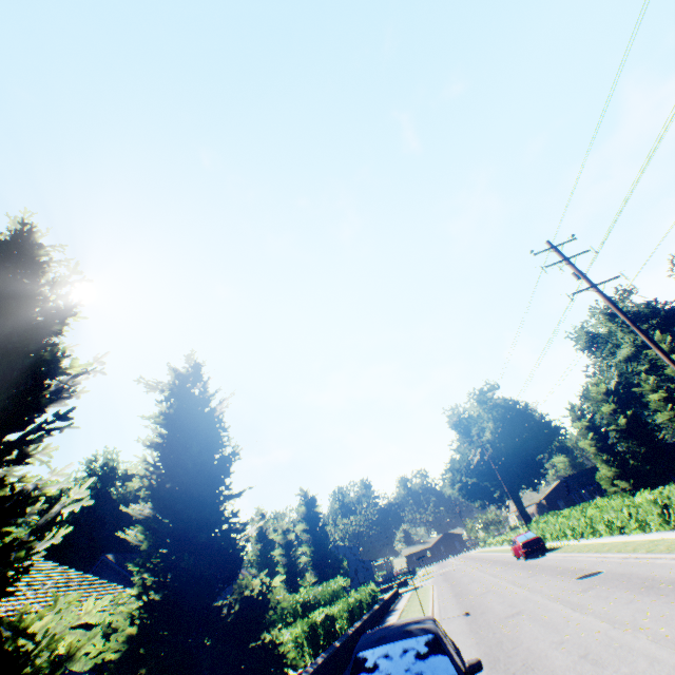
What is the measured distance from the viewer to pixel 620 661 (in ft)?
19.8

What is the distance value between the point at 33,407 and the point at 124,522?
56.3m

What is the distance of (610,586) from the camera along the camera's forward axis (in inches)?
429

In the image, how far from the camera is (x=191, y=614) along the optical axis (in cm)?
796

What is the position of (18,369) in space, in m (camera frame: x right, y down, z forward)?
(-5.00, 0.50, 5.29)

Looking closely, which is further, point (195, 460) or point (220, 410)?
point (220, 410)

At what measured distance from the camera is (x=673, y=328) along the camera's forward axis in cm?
5069

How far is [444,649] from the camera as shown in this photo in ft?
15.7

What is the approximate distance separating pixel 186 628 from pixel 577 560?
1962 cm

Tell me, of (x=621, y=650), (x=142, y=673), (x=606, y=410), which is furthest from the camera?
(x=606, y=410)

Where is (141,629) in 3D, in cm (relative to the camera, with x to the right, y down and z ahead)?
(-454, 676, 782)

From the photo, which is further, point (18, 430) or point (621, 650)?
point (621, 650)

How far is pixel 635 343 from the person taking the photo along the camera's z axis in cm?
4812

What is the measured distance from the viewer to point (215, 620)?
8.82 m

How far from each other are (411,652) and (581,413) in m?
47.6

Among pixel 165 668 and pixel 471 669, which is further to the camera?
pixel 165 668

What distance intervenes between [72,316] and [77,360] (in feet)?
5.09

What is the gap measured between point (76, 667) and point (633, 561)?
712 inches

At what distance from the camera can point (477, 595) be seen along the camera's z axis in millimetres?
18234

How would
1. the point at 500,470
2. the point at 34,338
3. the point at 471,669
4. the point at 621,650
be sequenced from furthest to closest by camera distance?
the point at 500,470 → the point at 621,650 → the point at 34,338 → the point at 471,669

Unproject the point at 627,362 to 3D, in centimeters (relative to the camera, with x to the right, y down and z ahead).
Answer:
(4565, 391, 5322)

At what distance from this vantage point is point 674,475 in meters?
37.3

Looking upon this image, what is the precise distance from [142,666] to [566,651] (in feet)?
31.1
